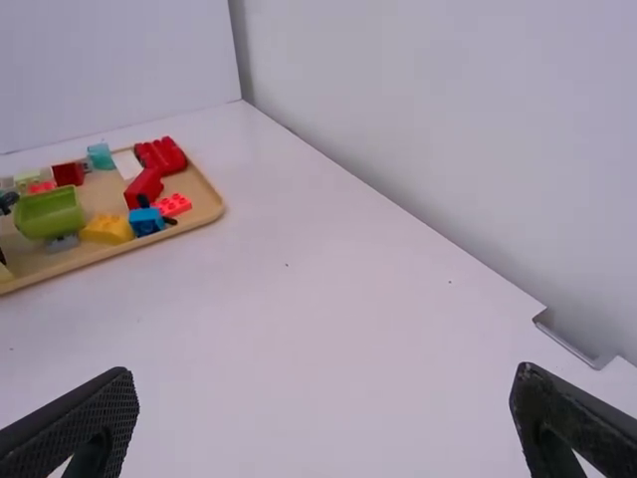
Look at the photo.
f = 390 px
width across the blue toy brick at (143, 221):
36 mm
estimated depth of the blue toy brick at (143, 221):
449 mm
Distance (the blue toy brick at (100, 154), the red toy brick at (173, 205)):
195 mm
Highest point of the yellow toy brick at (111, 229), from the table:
24 mm
